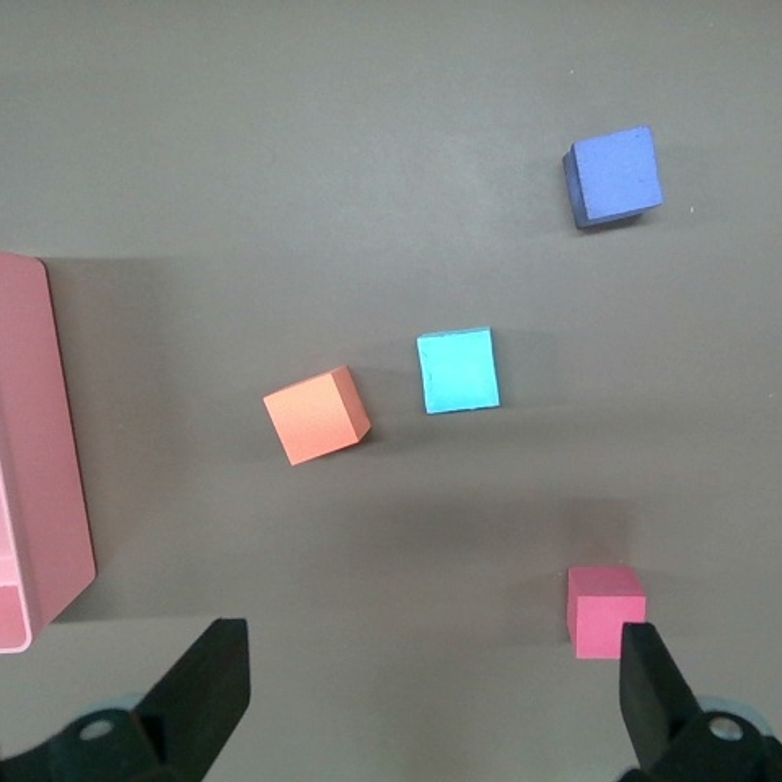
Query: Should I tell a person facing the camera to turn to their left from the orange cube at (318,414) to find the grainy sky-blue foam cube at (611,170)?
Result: yes
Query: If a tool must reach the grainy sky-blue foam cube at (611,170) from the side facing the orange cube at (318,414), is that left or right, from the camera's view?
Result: left
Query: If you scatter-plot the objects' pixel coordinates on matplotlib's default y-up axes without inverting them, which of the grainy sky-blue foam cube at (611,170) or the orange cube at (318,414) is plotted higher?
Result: the orange cube
